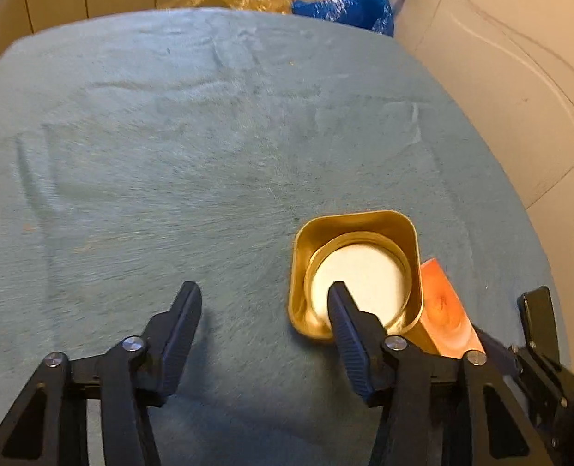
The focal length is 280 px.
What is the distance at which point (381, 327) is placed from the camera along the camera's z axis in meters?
0.091

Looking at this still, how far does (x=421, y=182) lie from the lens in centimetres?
23.5

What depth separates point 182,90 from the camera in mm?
217

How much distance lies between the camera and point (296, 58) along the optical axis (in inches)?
11.27

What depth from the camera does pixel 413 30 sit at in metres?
0.510

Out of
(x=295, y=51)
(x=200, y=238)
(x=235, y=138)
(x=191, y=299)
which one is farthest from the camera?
(x=295, y=51)

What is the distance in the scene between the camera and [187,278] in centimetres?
14.7

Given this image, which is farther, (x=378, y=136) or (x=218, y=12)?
(x=218, y=12)

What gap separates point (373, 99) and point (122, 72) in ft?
0.886

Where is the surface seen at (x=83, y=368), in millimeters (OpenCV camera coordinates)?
(-61, 43, 63)

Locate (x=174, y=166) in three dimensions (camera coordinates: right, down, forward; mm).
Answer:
(-76, -45, 178)

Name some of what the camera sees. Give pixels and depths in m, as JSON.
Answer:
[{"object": "table", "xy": [174, 166], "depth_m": 0.178}]

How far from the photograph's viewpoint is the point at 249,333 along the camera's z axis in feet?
0.468

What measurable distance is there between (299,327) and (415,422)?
86 mm

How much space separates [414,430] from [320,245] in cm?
11.7

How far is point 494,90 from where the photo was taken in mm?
373

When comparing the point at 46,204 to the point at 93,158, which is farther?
the point at 93,158

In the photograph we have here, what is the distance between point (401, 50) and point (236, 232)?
47.5 cm
